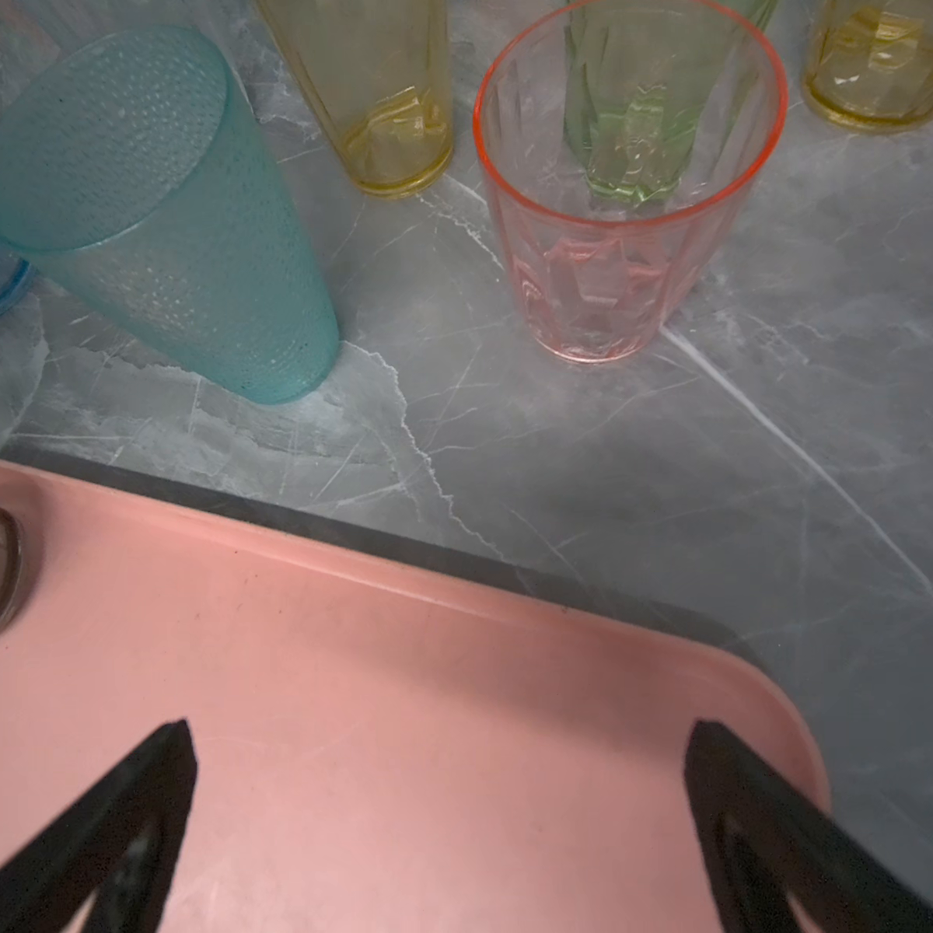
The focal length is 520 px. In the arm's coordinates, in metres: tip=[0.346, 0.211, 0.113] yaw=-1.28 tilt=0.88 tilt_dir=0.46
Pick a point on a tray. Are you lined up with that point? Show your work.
Tray: at (439, 730)
Spot straight below the gripper: (487, 719)
Offset right in the picture ≈ -0.017 m
Offset up in the picture ≈ -0.003 m
Picture right, in the arm's axes = (cos(yaw), sin(yaw)) = (cos(-1.28), sin(-1.28)) = (0.287, -0.958)
Picture up, in the arm's axes = (-sin(yaw), cos(yaw)) = (0.958, 0.287)
Move = offset right × picture right + offset up × picture up = -0.017 × (0.287, -0.958) + (-0.003) × (0.958, 0.287) = (-0.008, 0.015) m
Target = tip + move = (0.346, 0.211) + (-0.008, 0.015) = (0.338, 0.226) m
Distance to move = √((-0.008)² + 0.015²) = 0.017 m
Lined up (within 0.02 m)? 0.017 < 0.02, so yes
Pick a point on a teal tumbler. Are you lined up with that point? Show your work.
Teal tumbler: at (108, 169)
Spot straight below the gripper: (487, 719)
Offset right in the picture ≈ -0.112 m
Offset up in the picture ≈ 0.165 m
Picture right, in the arm's axes = (cos(yaw), sin(yaw)) = (cos(-1.28), sin(-1.28)) = (0.287, -0.958)
Picture up, in the arm's axes = (-sin(yaw), cos(yaw)) = (0.958, 0.287)
Move = offset right × picture right + offset up × picture up = -0.112 × (0.287, -0.958) + 0.165 × (0.958, 0.287) = (0.126, 0.155) m
Target = tip + move = (0.346, 0.211) + (0.126, 0.155) = (0.472, 0.366) m
Distance to move = √(0.126² + 0.155²) = 0.200 m
Lined up (within 0.02 m)? 0.200 ≥ 0.02, so no
